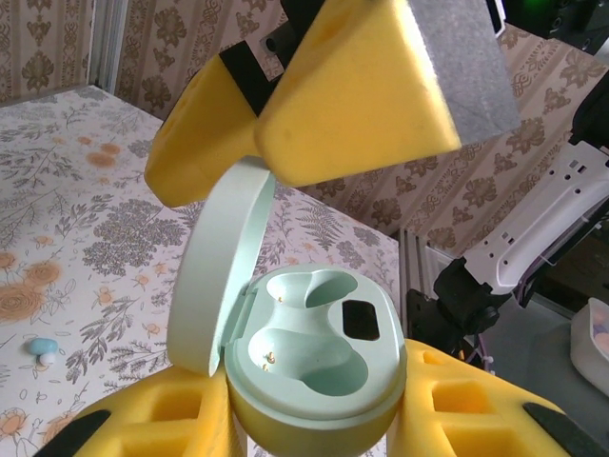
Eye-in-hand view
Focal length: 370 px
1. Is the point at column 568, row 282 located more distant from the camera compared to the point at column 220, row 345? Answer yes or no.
yes
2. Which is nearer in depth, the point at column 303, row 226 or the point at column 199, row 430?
the point at column 199, row 430
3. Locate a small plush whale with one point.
I can't see the small plush whale here.
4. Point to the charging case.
column 314, row 371
